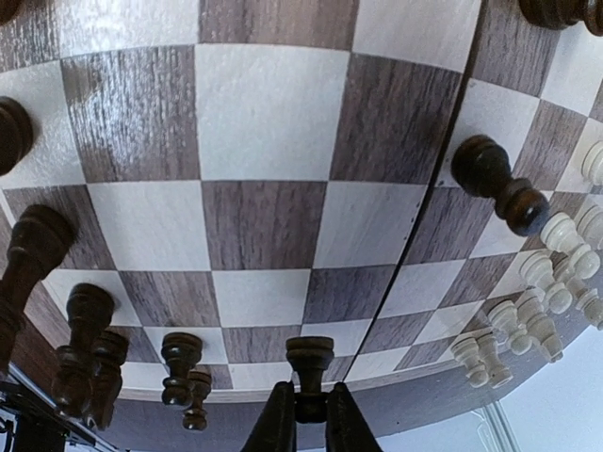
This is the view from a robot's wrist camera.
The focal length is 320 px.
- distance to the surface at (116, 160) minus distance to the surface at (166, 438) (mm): -233
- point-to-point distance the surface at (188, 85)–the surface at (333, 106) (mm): 30
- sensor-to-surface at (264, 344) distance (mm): 120
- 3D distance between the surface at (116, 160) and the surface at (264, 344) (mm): 88
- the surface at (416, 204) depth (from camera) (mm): 85
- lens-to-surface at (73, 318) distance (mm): 78
